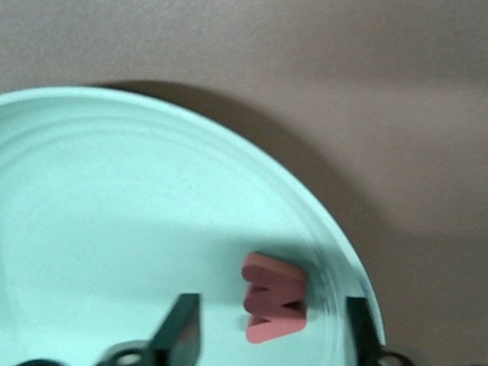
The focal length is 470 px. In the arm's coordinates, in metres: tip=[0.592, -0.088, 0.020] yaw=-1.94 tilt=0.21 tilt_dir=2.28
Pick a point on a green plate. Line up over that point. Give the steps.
Green plate: at (55, 210)
Going straight down, the gripper lands at: (278, 309)
Offset right in the picture: about -0.088 m
Offset up in the picture: about 0.036 m
Picture right, in the arm's axes = (cos(yaw), sin(yaw)) = (cos(-1.94), sin(-1.94)) = (-0.361, -0.933)
Picture up, in the arm's axes = (-sin(yaw), cos(yaw)) = (0.933, -0.361)
Move = offset right * picture right + offset up * picture up = -0.088 * (-0.361, -0.933) + 0.036 * (0.933, -0.361) = (0.065, 0.069) m
New position = tip + move = (0.592, -0.088) + (0.065, 0.069) = (0.657, -0.019) m
Length of the move = sqrt(0.065^2 + 0.069^2) = 0.095 m
Lined up before moving (within 0.02 m)? 0.095 >= 0.02, so no
